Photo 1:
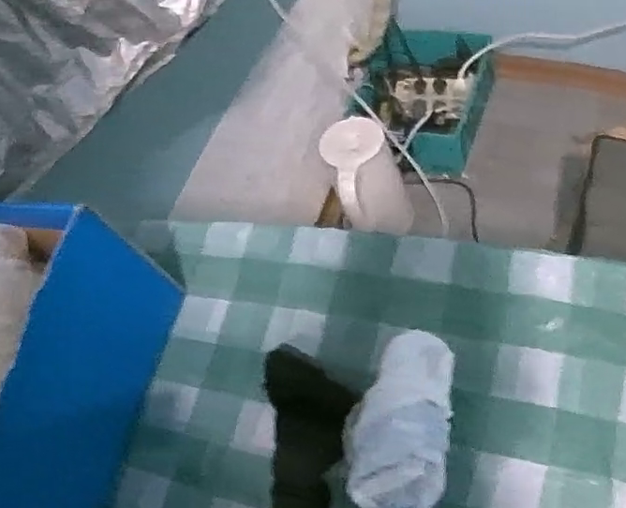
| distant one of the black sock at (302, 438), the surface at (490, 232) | the surface at (490, 232) |
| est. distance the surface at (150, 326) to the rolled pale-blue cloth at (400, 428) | 0.19 m |
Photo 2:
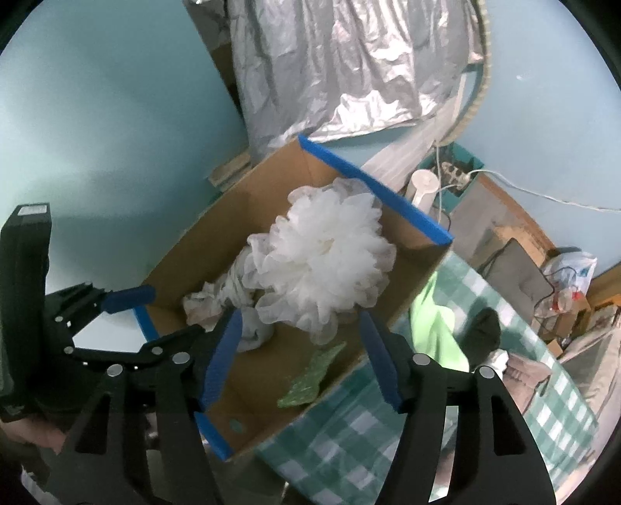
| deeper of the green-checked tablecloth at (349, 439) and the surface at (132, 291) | the green-checked tablecloth at (349, 439) |
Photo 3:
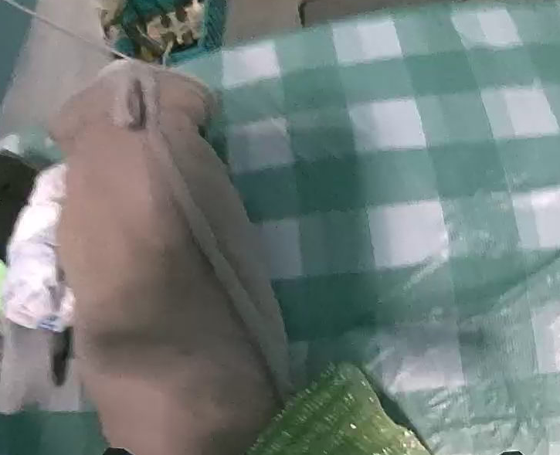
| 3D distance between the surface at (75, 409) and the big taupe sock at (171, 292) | 0.11 m |
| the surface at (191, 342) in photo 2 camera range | 0.14 m |
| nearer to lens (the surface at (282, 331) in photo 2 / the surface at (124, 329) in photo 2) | the surface at (282, 331) in photo 2 |
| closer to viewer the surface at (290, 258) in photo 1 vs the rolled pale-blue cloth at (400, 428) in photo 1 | the rolled pale-blue cloth at (400, 428) in photo 1 |
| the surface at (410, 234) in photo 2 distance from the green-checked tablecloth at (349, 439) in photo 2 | 0.26 m |
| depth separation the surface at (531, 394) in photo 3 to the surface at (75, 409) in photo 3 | 0.06 m |
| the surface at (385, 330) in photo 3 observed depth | 0.20 m |
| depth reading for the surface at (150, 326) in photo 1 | 0.36 m |
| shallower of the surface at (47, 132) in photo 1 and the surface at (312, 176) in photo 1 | the surface at (47, 132) in photo 1 |
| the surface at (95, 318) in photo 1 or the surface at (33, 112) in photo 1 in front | the surface at (95, 318) in photo 1 |
